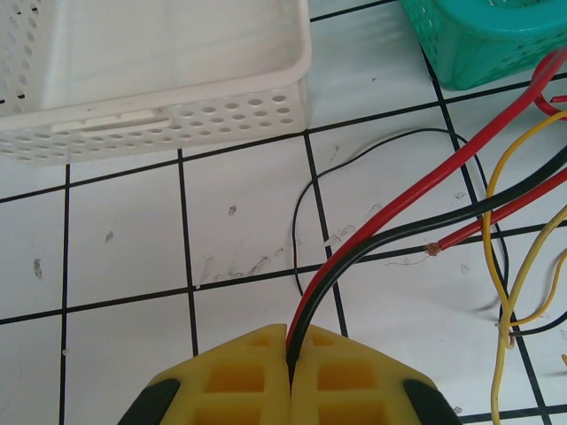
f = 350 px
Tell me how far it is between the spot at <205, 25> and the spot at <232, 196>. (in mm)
159 mm
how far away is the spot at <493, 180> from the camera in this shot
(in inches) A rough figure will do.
9 in
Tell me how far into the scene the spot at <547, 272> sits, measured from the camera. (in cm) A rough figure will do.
21 cm
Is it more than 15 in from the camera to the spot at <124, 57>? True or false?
false
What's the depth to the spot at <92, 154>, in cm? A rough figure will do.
27 cm
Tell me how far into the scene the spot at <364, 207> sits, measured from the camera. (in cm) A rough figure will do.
24 cm
